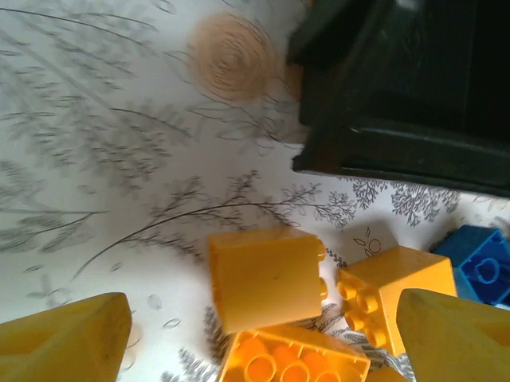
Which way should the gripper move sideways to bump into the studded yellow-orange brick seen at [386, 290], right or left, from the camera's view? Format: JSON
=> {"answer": "right"}
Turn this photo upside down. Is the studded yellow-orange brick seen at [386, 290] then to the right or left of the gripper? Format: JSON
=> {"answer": "left"}
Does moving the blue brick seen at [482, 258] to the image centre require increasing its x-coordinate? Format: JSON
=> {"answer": "no"}
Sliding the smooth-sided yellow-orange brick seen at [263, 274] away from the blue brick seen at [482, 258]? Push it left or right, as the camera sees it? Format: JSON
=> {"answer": "left"}
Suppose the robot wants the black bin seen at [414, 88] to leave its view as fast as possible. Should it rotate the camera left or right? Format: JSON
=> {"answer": "left"}
